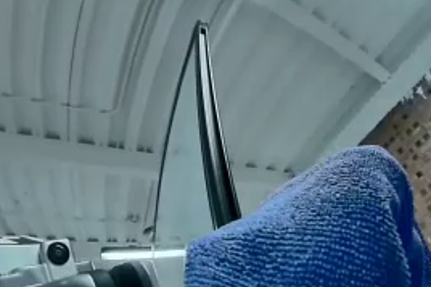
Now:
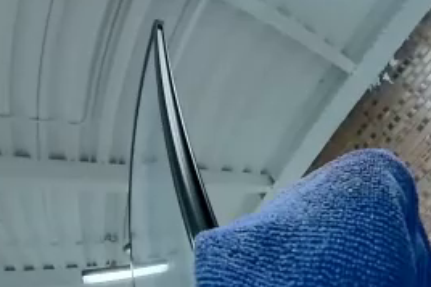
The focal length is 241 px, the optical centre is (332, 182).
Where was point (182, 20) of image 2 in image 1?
[214, 20]
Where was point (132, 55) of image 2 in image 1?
[164, 52]
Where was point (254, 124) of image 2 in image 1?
[282, 126]
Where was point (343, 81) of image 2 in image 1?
[375, 90]
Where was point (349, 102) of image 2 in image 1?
[379, 112]
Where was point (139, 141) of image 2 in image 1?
[172, 134]
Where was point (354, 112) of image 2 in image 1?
[383, 123]
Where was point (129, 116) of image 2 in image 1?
[158, 109]
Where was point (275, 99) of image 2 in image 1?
[305, 102]
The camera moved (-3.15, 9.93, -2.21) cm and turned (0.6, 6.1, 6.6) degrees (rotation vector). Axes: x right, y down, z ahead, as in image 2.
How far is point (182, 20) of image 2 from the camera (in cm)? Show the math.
In image 1: (214, 20)
Lens distortion: too large to triangulate
Estimated depth ~ 113.1 cm
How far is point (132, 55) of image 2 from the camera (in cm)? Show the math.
In image 1: (164, 52)
Lens distortion: too large to triangulate
Estimated depth ~ 109.1 cm
